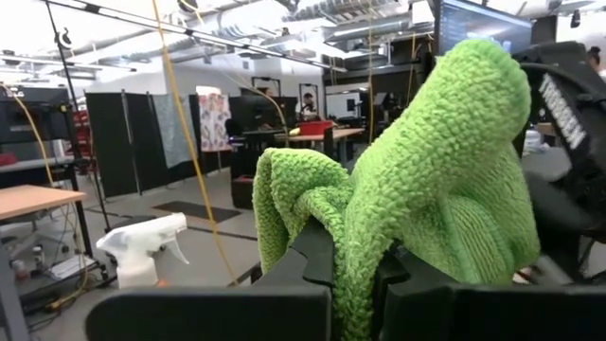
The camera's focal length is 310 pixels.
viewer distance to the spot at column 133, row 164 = 15.0 feet
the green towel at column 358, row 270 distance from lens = 0.2 feet
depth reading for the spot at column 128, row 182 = 14.6 feet
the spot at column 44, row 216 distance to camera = 10.0 feet
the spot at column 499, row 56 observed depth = 0.3 feet
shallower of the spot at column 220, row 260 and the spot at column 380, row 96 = the spot at column 220, row 260
